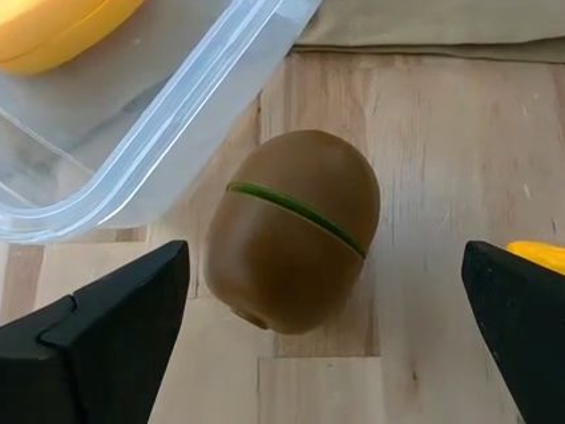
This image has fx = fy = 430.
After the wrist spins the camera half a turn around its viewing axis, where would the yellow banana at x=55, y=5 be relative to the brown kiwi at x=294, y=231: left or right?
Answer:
right
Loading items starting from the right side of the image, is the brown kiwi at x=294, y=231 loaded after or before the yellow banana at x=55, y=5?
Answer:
before
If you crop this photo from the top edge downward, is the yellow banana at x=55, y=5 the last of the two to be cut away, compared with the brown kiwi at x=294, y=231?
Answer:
no
